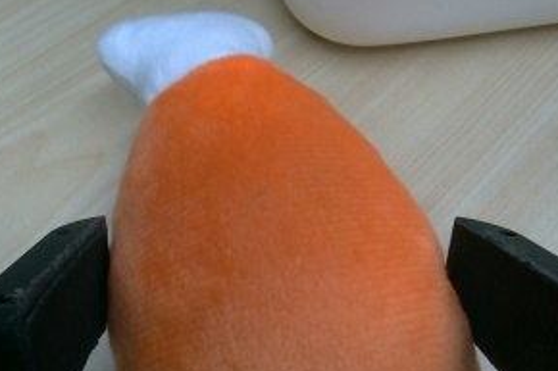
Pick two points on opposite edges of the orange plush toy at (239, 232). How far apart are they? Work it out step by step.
Actual size ≈ 5.8 cm
Opposite edges: (114, 237), (427, 225)
Apparent size = √((427 − 114)² + (237 − 225)²) = 313 px
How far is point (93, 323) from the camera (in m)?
0.083
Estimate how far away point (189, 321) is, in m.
0.073
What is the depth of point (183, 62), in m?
0.108
